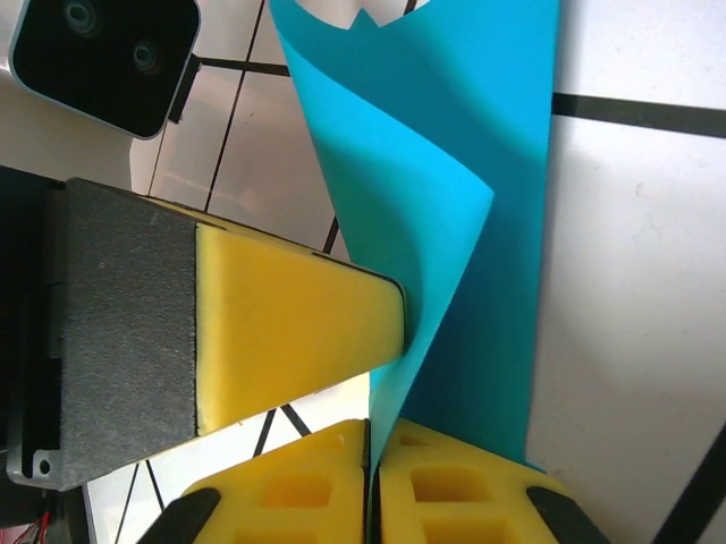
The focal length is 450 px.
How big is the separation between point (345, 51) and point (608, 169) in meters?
0.08

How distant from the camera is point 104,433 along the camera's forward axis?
80 mm

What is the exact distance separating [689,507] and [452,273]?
4.9cm

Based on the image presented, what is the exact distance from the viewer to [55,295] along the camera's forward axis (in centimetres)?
9.2

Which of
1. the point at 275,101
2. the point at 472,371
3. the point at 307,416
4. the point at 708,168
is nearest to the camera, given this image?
the point at 708,168

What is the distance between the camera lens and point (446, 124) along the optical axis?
0.327 feet

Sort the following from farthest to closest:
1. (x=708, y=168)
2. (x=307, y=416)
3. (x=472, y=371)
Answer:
(x=307, y=416), (x=472, y=371), (x=708, y=168)

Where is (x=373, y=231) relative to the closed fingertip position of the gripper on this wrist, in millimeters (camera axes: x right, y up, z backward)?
(1, 45, -13)

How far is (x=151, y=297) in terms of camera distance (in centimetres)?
7.8

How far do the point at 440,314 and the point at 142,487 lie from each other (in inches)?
8.77

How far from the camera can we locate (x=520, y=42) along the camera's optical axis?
88 millimetres

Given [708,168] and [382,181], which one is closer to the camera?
[708,168]

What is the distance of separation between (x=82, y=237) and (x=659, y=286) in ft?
0.33

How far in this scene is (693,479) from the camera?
0.06 metres

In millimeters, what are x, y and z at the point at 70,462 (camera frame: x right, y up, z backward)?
(-54, -34, -82)

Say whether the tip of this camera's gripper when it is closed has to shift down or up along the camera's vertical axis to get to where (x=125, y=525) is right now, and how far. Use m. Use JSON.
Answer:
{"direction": "down", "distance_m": 0.105}

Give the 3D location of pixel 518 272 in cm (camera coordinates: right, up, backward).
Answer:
(3.0, 0.1, -8.5)

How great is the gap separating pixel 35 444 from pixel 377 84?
0.11 metres

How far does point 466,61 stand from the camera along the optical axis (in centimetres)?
9.7

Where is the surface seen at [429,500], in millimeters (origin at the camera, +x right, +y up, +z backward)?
(11, -37, -73)

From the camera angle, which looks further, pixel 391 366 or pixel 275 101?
pixel 275 101

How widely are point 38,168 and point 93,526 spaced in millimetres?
291

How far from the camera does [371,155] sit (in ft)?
0.34

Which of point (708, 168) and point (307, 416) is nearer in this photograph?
point (708, 168)

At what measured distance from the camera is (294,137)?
0.16 meters

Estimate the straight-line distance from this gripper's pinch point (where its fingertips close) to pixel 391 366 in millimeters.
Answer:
16

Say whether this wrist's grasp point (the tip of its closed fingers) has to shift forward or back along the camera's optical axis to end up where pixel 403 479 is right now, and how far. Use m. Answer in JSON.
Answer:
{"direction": "back", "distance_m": 0.027}
